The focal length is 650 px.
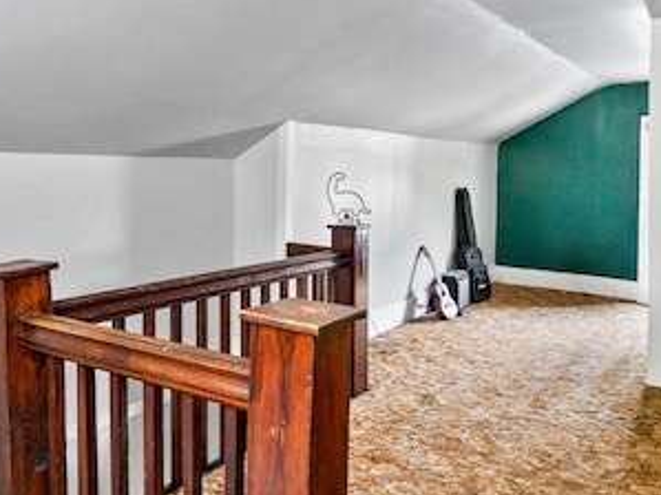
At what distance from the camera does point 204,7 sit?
2.75m

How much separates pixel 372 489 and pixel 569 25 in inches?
124

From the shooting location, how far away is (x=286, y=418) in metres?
1.30

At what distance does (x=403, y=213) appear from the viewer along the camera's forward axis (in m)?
5.87

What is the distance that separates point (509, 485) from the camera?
2.74m

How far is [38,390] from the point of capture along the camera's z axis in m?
1.89

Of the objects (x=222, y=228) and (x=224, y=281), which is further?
(x=222, y=228)

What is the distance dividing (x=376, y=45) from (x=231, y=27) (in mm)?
1110

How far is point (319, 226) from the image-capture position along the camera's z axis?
4849 mm

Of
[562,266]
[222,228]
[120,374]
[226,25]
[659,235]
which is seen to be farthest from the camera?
[562,266]

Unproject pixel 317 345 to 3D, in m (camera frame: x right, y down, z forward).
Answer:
(-0.03, 0.18, 1.24)

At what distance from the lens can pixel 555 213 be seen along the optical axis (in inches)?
282

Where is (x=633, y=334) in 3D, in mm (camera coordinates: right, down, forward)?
(2374, 663, 5242)

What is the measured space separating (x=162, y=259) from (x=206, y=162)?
782 mm

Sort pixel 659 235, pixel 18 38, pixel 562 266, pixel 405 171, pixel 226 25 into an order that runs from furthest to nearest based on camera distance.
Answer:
pixel 562 266 → pixel 405 171 → pixel 659 235 → pixel 226 25 → pixel 18 38

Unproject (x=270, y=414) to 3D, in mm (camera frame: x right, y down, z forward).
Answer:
(-119, 322, 1317)

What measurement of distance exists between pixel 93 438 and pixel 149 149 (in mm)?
2522

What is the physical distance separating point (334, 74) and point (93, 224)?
1.74 m

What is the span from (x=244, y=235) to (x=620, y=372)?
2.66 metres

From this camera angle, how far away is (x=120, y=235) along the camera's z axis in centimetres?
407

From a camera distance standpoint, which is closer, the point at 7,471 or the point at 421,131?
the point at 7,471

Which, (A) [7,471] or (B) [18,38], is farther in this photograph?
(B) [18,38]

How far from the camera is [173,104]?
138 inches
